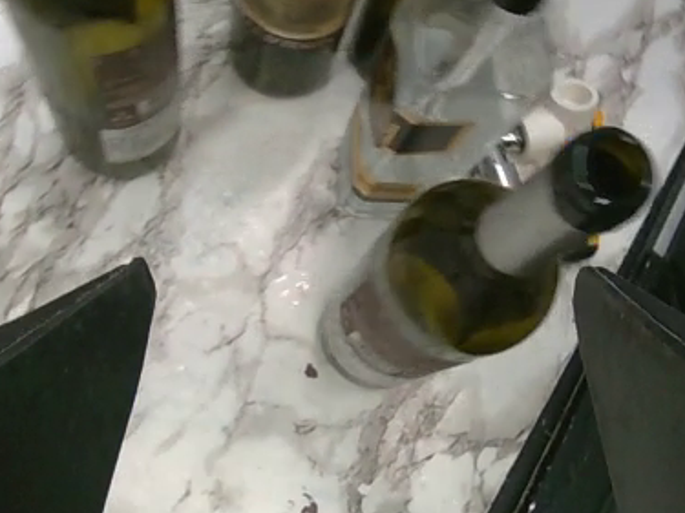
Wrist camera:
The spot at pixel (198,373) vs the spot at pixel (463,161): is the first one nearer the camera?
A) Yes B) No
B
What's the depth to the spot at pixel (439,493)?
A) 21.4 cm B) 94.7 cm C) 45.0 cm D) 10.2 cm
C
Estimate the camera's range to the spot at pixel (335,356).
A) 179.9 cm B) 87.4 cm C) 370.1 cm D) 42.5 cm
D
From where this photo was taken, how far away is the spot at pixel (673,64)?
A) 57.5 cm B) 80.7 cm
A
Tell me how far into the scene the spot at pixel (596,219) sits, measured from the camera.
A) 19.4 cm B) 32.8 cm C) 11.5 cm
A
